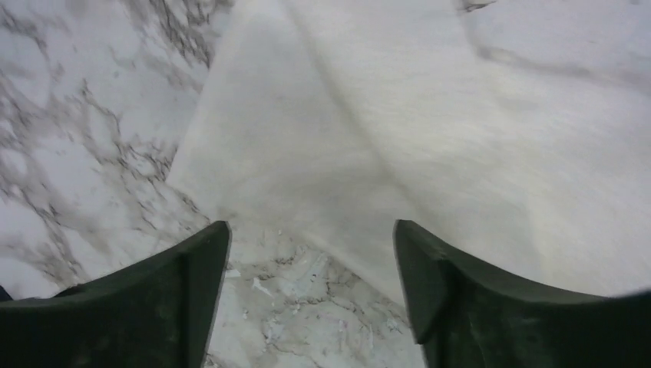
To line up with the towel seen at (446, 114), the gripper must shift right.
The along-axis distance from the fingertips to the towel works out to 8.7 cm.
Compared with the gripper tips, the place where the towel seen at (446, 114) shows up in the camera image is higher.
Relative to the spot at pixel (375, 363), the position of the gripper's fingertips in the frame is higher.
